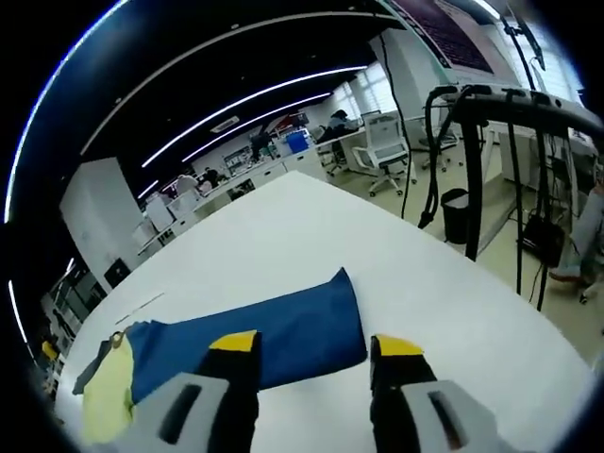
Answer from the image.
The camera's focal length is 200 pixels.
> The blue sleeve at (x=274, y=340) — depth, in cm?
14.2 cm
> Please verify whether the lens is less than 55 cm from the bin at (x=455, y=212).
nope
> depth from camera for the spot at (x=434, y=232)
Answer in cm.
127.9 cm
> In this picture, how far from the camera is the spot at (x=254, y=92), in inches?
139.2 in
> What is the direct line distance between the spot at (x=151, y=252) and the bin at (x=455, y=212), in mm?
3395 mm
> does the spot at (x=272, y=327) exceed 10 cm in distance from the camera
yep
